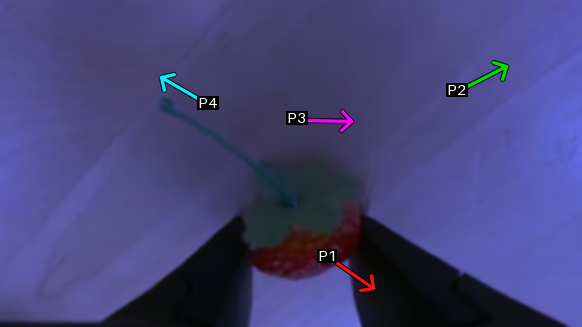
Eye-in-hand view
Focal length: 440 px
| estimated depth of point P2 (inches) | 3.8 |
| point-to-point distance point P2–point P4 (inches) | 2.9 |
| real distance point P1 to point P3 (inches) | 1.4 |
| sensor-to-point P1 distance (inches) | 3.5 |
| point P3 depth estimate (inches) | 3.9 |
